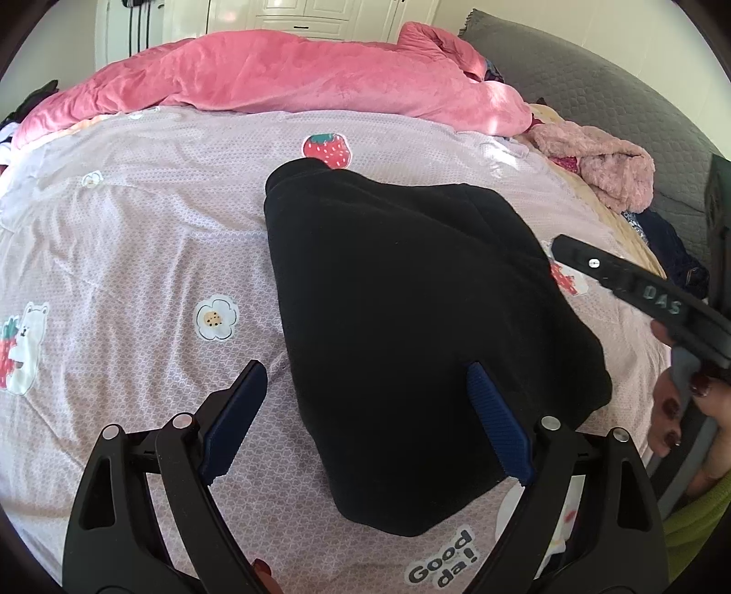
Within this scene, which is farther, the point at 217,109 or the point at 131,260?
the point at 217,109

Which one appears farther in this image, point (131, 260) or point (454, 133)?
point (454, 133)

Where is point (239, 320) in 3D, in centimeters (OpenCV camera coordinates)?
(-8.5, 2.0, 17.6)

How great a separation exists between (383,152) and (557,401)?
330 mm

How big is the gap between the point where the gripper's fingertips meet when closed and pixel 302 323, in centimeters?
3.6

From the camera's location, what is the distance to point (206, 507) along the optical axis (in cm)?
3.9

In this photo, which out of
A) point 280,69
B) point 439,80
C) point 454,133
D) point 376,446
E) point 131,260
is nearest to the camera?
point 376,446

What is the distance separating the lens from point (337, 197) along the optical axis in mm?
179

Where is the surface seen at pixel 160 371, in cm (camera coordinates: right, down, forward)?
(-13.1, 5.1, 13.9)

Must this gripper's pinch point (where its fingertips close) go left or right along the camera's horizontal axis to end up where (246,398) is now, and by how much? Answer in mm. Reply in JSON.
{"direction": "left", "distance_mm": 42}

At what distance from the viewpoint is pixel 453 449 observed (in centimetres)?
10.2

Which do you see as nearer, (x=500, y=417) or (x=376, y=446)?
(x=500, y=417)

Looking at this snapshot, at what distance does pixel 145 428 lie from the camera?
113 millimetres

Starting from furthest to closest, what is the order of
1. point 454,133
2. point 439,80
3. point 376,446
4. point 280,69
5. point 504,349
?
point 454,133 > point 439,80 > point 280,69 > point 504,349 > point 376,446

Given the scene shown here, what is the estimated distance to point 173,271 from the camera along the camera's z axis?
7.09 inches

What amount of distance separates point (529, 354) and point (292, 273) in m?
0.142

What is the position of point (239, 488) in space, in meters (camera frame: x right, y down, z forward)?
(-0.067, 0.105, 0.112)

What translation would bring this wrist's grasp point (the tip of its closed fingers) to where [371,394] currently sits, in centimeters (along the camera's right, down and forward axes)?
(0.3, 0.9, -1.7)

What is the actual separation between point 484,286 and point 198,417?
0.499 ft

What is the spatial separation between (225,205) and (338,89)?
10.60 inches

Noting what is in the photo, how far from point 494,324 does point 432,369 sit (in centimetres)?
4.8

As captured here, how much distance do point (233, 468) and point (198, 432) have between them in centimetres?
8.1

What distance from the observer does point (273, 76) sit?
323 mm

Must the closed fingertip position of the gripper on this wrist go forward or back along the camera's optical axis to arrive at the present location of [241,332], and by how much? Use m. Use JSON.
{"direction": "forward", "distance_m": 0.041}

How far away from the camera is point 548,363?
0.451 ft

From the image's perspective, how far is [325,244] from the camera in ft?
0.500

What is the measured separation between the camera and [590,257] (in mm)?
128
